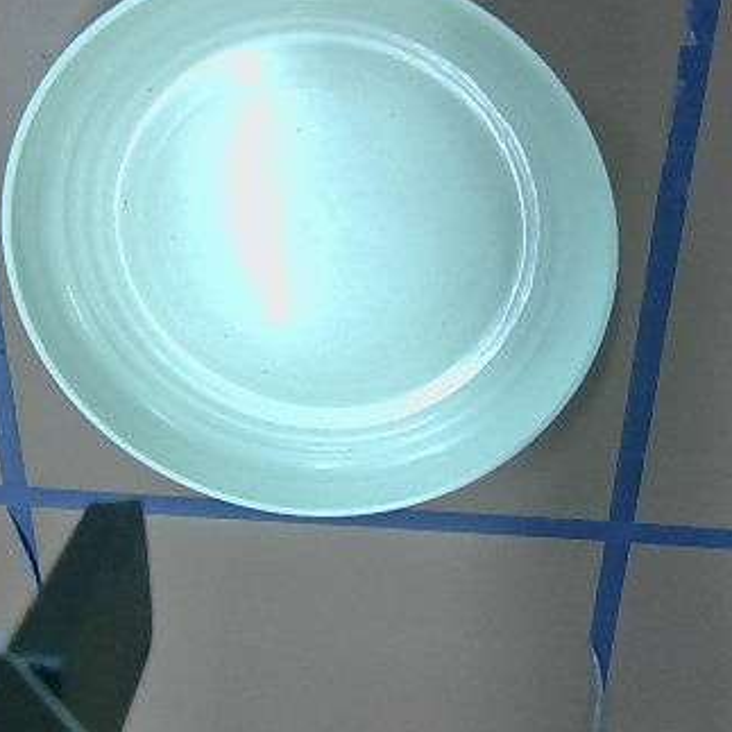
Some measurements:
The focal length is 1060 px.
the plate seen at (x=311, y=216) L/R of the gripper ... left
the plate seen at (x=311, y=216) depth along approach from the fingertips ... 199mm
